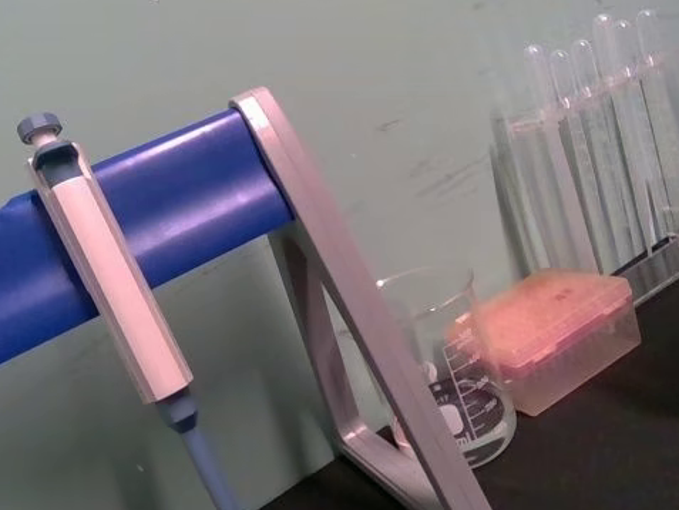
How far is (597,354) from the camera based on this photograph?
0.456 meters

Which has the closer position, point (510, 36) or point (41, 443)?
point (41, 443)

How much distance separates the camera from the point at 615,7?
58.1 cm

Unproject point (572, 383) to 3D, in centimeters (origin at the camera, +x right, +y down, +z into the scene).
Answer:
(18.1, 10.0, 44.8)

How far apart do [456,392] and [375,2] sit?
302mm

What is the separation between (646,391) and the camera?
414 millimetres

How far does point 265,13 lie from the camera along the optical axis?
402 millimetres

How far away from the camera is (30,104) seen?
0.341 meters

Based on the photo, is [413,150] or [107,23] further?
[413,150]

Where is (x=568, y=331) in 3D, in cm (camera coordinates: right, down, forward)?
(17.4, 5.8, 43.9)

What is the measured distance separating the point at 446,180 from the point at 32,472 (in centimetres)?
39.5

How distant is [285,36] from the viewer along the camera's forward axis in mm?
413

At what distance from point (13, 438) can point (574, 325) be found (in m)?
0.407

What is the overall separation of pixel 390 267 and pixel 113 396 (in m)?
0.248

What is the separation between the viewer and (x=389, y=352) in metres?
0.308

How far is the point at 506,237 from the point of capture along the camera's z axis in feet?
1.804

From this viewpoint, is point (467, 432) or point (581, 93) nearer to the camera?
point (467, 432)

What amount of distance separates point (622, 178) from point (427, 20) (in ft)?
0.868

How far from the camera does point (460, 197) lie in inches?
20.40

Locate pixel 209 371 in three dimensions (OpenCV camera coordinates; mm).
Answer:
(-96, 86, 411)
